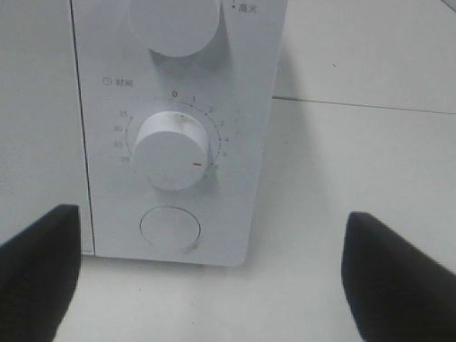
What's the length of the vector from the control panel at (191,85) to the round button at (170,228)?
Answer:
Approx. 95 millimetres
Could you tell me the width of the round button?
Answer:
Approx. 35 millimetres
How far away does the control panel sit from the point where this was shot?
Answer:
Approx. 214 millimetres
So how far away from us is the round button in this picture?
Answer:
Approx. 264 millimetres
